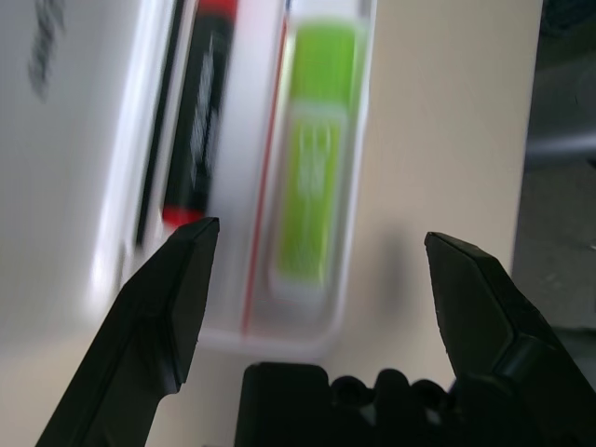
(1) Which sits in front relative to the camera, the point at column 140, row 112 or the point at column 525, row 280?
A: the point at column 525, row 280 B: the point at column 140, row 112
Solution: B: the point at column 140, row 112
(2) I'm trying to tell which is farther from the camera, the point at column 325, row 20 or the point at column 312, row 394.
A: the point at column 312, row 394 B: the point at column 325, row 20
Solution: B: the point at column 325, row 20
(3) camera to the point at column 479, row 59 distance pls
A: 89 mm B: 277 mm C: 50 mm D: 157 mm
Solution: D: 157 mm
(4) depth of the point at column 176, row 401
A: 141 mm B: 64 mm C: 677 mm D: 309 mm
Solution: A: 141 mm
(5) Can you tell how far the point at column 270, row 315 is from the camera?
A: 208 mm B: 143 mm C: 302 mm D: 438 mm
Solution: B: 143 mm
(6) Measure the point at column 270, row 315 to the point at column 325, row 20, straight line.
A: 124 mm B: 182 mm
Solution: A: 124 mm
